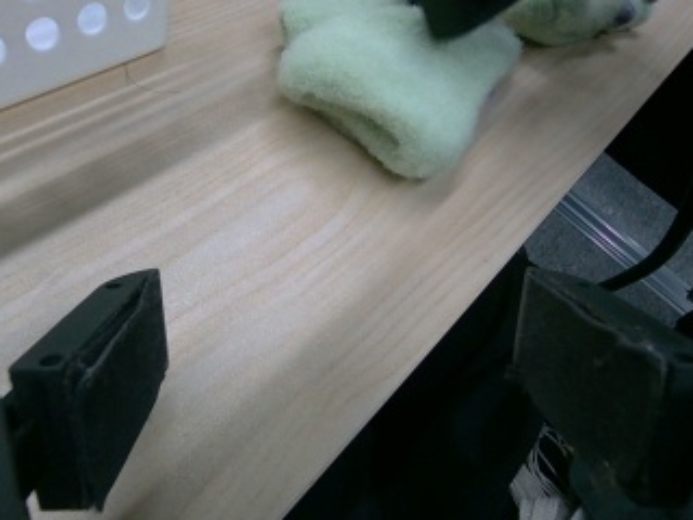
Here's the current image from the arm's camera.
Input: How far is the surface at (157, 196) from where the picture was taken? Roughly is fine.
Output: 5 inches.
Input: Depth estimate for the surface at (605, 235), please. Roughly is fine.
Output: 50 inches.
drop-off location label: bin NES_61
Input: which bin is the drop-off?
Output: The drop-off is bin NES_61.
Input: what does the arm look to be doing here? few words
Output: Probably handling soft fuzzy items on a table
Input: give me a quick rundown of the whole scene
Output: Two dark gripper jaws frame a light wood-grain tabletop, with soft pale green fuzzy items near the top and part of a white container with round holes at the upper left. Past the table edge on the right there is a dark area, grey flooring and a black cable.
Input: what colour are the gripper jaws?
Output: The gripper jaws are black.
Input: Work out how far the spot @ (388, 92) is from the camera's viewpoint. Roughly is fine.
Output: 6 inches.
